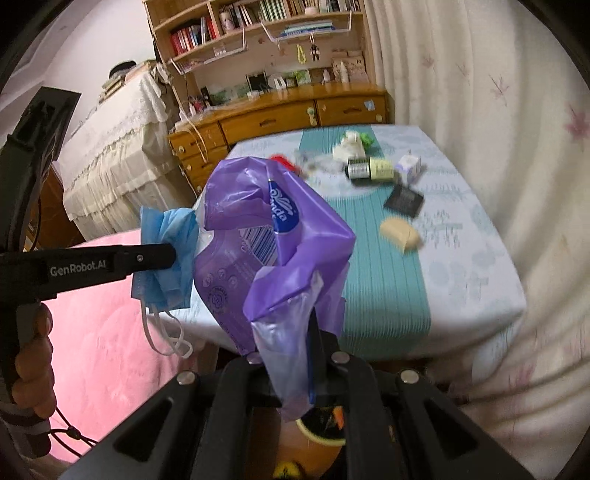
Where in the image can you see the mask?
(166, 286)

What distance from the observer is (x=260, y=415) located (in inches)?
28.67

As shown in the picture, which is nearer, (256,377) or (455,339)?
(256,377)

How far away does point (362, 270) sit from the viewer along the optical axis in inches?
12.10

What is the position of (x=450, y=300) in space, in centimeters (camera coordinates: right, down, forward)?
(20.7, 6.2, 24.6)

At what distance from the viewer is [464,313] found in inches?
8.98

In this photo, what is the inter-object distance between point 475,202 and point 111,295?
104.4 centimetres

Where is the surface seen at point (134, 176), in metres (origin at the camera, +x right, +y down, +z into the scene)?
(-1.015, -0.483, 1.095)

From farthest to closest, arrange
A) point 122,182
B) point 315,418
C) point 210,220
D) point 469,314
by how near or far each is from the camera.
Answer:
1. point 122,182
2. point 315,418
3. point 469,314
4. point 210,220

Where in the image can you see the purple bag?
[273,258]

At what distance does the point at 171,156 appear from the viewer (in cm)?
116.8

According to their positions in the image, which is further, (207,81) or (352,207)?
(207,81)

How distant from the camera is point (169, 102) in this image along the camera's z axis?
3.372 feet

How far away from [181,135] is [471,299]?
1.364 meters

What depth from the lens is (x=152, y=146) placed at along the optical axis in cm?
102.9

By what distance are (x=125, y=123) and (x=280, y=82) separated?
3.361 feet

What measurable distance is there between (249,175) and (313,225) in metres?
0.047

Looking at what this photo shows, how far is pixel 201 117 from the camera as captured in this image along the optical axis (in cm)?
106.8

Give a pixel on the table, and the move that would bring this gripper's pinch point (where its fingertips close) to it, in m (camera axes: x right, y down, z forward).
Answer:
(479,258), offset (0.288, -0.028, 0.139)

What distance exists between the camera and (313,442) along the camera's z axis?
0.624 meters
